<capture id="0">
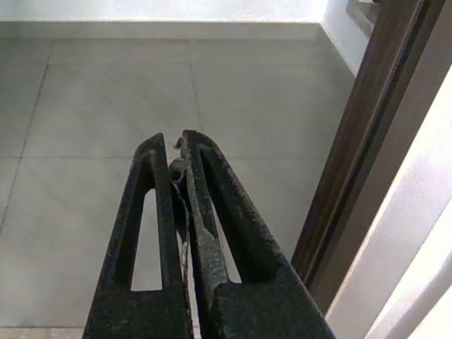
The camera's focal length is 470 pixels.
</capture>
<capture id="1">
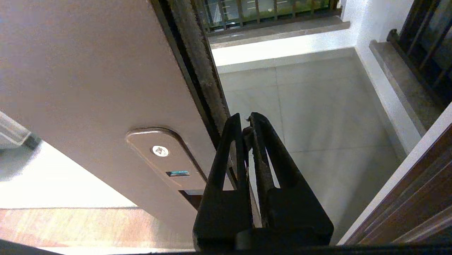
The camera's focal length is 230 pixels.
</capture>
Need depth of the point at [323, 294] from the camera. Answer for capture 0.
75.9 cm.
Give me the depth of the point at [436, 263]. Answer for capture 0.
The camera is 52.7 cm from the point at [436, 263].
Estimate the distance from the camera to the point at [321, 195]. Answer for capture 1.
Depth: 127.4 cm.
